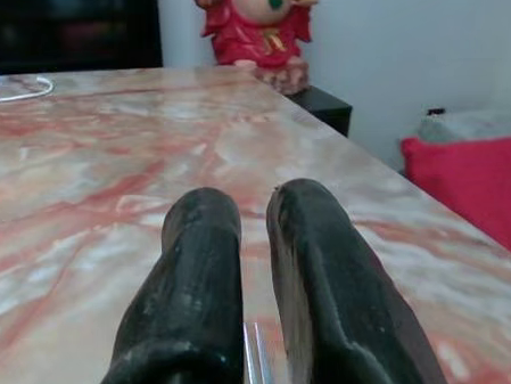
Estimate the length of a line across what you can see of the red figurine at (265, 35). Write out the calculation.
Physical span ≈ 30.0 cm
Edges: (203, 35), (310, 35)
Apparent span = 310 - 203 = 107 px
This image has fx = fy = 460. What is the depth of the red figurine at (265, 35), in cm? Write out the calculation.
Depth = focal length * physical span / apparent span = 460 * 30.0 / 107 = 129.0 cm
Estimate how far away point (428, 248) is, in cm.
34.3
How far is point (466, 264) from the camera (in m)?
0.33
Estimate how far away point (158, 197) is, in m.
0.39
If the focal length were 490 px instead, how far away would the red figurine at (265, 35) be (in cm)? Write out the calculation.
Depth = focal length * physical span / apparent span = 490 * 30.0 / 107 = 137.4 cm
